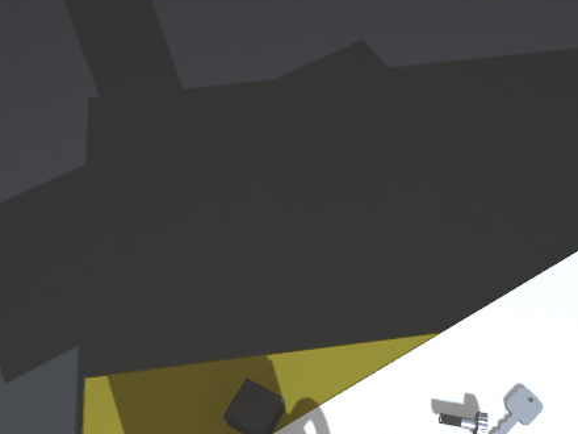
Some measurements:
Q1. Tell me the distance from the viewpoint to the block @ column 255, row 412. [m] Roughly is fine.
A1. The block @ column 255, row 412 sits about 0.45 meters away.

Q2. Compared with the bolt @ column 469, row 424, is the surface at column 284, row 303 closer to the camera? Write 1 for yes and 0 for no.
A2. 0

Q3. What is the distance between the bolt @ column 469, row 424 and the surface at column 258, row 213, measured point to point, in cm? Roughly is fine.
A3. My estimate is 109 centimeters.

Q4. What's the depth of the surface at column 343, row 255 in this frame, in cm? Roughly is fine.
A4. Approximately 144 centimeters.

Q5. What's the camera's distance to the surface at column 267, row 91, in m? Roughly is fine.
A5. The camera is 1.69 meters from the surface at column 267, row 91.

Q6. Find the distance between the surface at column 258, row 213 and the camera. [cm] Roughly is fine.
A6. Close to 151 centimeters.

